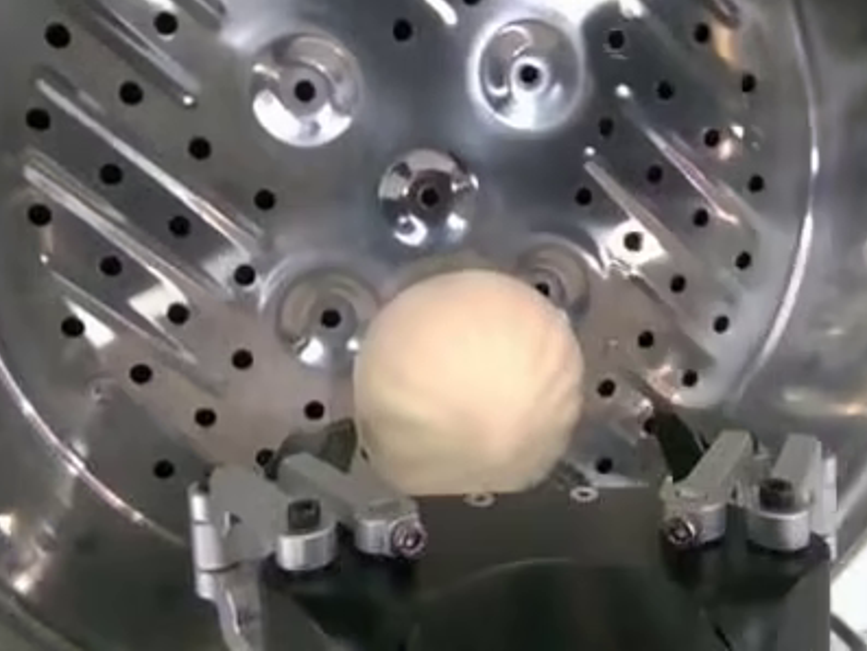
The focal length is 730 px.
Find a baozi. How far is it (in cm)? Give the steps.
Position in the image: (472, 389)
Opposite edges: (354, 385), (584, 385)
Size in pixels = 584 - 354 = 230 px
Real size ~ 6.9 cm
Distance from the camera = focal length * real size / size in pixels = 730 * 6.9 / 230 = 21.9 cm
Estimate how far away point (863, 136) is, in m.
0.222
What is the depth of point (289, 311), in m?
0.228
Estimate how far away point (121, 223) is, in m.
0.214
